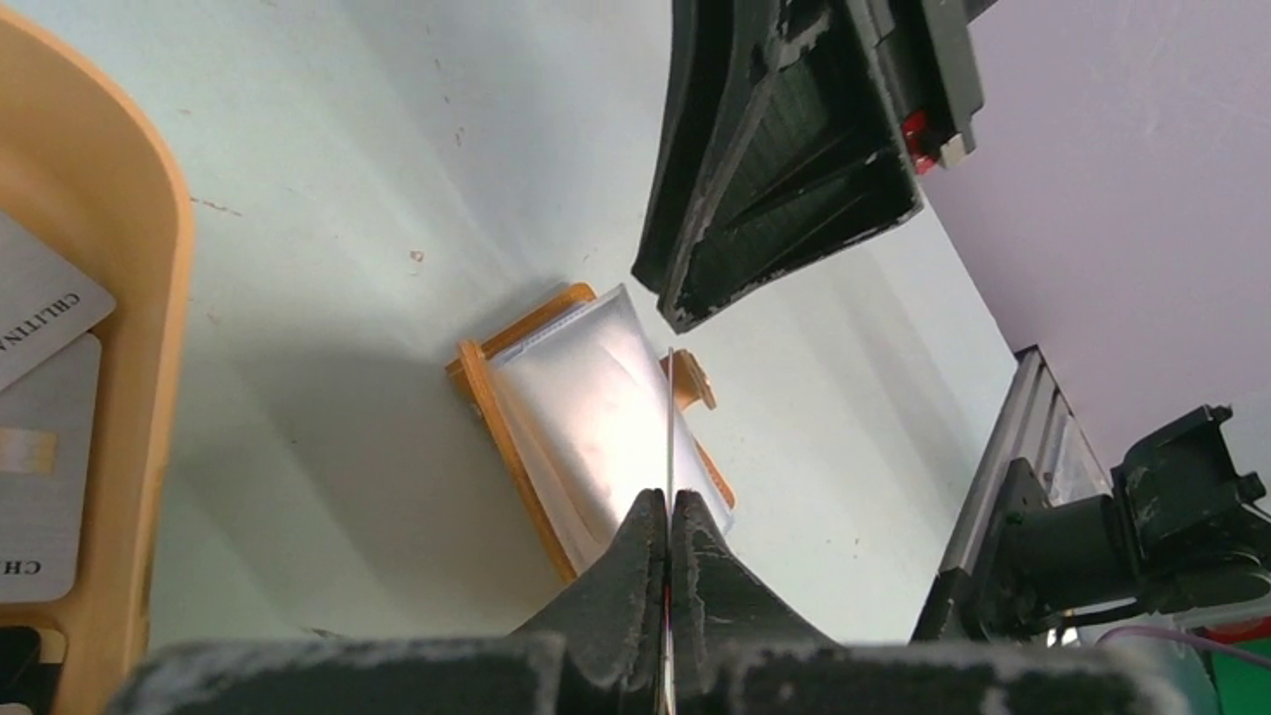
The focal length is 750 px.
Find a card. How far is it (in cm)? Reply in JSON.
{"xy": [14, 449], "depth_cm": 13.5}
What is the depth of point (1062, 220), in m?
0.663
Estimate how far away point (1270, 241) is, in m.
0.599
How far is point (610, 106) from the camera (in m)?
0.338
